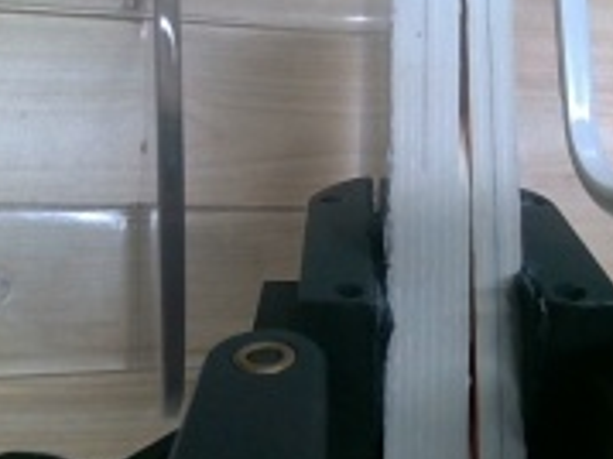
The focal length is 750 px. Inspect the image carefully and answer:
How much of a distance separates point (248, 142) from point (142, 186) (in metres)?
0.034

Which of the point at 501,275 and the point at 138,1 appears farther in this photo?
the point at 138,1

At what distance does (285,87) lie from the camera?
228 millimetres

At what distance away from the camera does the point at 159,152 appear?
0.716ft

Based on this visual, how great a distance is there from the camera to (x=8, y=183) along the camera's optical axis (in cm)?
20.9

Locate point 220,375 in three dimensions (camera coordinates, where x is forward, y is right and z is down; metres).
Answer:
(0.072, -0.008, 0.014)

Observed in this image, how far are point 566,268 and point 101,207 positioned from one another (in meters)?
0.156

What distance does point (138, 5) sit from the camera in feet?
0.724

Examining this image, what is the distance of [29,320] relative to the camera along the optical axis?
0.207m

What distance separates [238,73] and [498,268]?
0.152m

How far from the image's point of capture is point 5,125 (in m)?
0.210

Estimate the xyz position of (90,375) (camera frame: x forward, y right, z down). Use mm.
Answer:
(209, -59, 40)

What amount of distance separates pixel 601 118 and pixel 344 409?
0.667ft

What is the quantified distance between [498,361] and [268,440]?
0.113ft

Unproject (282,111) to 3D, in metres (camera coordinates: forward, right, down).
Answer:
(0.227, -0.007, -0.036)

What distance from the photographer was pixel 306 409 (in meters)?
0.066

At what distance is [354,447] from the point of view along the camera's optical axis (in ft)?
0.271

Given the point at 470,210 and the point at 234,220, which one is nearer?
the point at 470,210

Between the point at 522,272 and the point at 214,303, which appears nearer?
the point at 522,272

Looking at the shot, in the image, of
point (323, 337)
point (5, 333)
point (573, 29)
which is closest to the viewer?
point (323, 337)

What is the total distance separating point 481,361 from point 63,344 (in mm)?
151

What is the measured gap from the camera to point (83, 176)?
213 mm

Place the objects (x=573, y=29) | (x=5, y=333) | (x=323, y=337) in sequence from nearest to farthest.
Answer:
(x=323, y=337)
(x=573, y=29)
(x=5, y=333)
